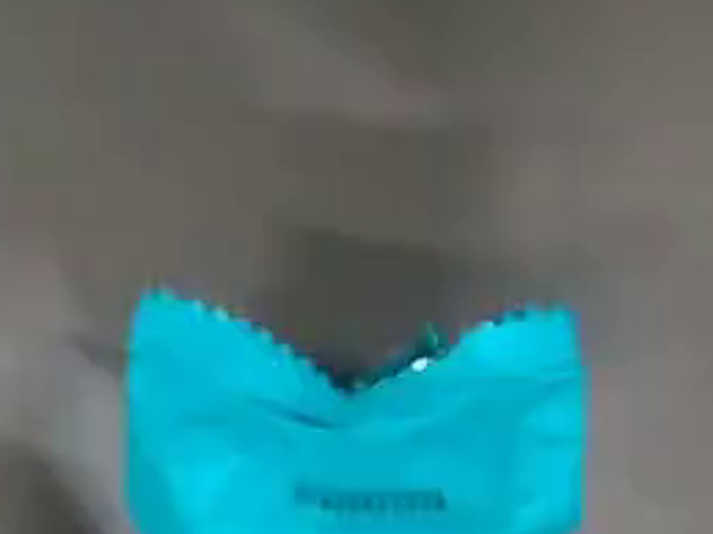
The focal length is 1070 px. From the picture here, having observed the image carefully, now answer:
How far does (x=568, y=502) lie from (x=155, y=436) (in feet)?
0.16

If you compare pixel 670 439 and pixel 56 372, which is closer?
pixel 56 372

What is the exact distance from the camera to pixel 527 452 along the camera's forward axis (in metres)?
0.12

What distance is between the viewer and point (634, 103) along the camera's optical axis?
156 millimetres

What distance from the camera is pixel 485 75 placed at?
0.15 meters

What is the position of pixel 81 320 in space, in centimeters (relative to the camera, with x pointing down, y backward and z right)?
(0.7, -13.8, -3.5)

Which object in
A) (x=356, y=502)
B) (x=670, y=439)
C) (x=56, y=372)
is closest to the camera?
(x=356, y=502)

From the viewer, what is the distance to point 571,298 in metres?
0.16

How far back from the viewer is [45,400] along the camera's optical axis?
0.14 meters

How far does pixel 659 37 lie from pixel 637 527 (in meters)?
0.08

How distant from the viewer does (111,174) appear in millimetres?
135

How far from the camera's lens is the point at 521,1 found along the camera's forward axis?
147 mm

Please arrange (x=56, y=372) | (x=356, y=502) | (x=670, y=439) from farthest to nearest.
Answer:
1. (x=670, y=439)
2. (x=56, y=372)
3. (x=356, y=502)

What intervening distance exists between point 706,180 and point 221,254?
0.07 metres

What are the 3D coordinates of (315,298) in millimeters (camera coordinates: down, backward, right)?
(4, -147, -6)

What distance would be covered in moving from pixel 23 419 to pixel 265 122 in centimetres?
4.9

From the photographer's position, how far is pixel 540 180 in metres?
0.15

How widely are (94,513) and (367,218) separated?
0.178ft

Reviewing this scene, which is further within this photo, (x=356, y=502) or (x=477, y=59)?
(x=477, y=59)

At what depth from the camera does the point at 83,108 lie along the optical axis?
0.13 metres

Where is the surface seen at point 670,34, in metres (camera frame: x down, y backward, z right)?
(-0.034, -0.155, 0.046)

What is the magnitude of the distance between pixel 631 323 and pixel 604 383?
0.034ft
